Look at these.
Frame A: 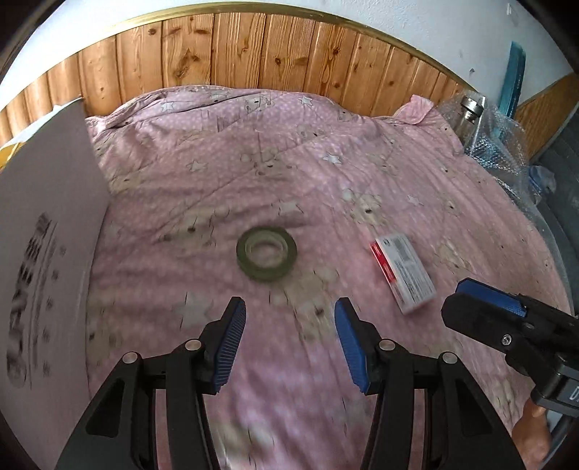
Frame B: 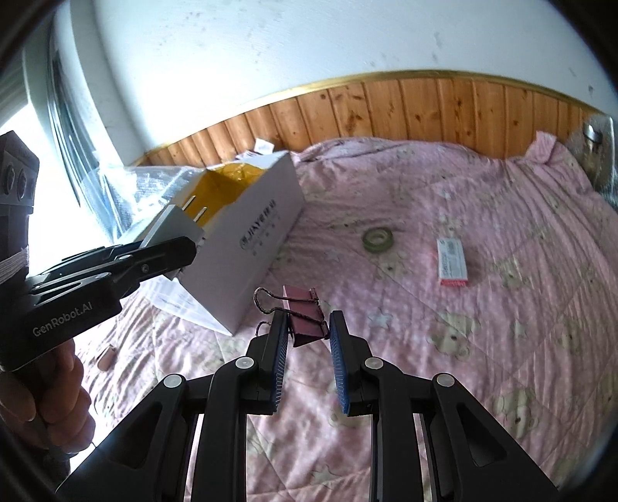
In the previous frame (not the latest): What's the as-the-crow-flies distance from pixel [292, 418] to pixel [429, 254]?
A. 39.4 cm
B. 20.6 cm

B.

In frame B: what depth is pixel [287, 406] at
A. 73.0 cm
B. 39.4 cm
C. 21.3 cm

C.

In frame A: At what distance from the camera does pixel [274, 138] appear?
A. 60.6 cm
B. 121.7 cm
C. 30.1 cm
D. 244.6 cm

C.

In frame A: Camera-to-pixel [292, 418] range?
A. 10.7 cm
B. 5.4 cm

A.

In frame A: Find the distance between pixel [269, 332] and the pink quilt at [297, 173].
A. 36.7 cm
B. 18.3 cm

B.

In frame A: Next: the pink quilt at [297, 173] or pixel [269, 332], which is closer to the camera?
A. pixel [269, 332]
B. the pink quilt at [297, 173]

A.

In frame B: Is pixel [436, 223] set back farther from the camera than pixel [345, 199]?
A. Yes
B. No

B.

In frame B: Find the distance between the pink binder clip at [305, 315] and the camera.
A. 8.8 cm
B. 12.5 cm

B.

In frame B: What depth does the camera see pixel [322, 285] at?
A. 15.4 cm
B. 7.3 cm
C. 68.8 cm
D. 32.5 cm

D.

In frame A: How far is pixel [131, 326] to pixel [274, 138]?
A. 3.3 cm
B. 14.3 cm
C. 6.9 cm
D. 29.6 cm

D.

